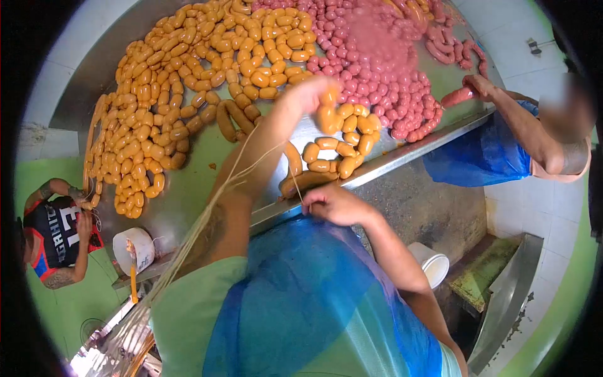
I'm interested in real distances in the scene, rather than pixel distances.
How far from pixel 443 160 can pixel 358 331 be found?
1.088 meters

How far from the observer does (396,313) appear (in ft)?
0.669

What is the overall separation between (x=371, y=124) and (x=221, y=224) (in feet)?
1.530

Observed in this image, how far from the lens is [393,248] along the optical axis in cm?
34.7

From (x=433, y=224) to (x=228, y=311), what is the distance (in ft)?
6.036

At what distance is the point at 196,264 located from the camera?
0.166 m

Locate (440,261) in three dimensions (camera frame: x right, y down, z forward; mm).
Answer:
(1048, 548, 1224)

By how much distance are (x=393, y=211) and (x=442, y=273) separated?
70.9cm

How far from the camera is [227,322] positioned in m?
0.126

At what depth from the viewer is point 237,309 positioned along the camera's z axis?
14.1 cm

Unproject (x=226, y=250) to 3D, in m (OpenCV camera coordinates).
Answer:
(-0.097, 0.067, 0.202)

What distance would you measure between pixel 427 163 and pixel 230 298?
1215 mm

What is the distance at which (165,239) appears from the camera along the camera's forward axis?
0.499 metres

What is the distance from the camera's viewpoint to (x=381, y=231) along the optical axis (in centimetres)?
34.9

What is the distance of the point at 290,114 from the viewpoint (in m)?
0.358

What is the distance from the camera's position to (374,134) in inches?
19.94

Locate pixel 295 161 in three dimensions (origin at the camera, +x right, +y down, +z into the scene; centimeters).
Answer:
(-4.0, -8.6, 51.3)

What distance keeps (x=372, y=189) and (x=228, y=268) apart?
1316 millimetres
